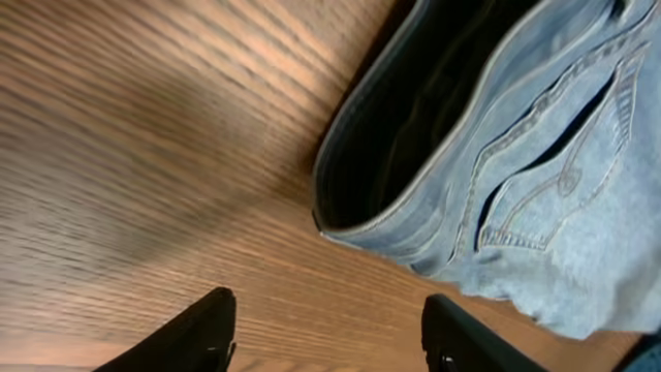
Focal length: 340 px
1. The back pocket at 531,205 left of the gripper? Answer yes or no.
No
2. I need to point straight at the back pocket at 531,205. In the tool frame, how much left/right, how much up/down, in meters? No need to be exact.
0.14 m right, then 0.04 m down
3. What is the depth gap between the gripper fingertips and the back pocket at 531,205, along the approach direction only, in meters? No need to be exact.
About 0.14 m
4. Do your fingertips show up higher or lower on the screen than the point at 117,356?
Higher
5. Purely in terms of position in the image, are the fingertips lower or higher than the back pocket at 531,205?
Lower
